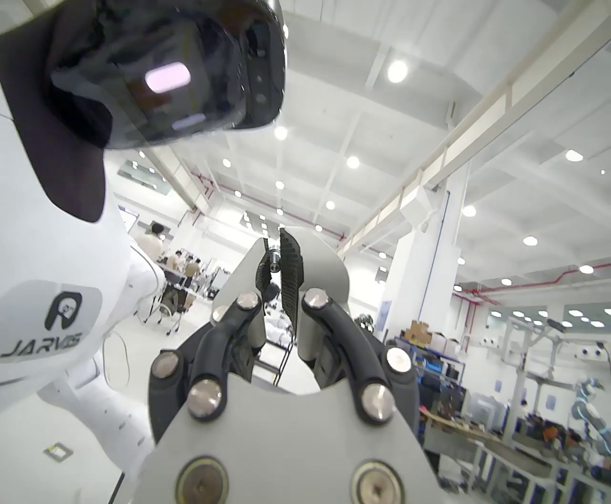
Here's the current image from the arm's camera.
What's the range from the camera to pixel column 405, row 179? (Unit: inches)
183.7in.
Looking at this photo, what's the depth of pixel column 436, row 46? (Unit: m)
2.593m.
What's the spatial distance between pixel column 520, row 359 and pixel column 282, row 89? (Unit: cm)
544.9cm.
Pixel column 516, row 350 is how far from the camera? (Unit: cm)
372.7cm.
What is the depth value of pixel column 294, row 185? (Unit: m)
6.715m.
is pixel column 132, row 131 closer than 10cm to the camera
No.
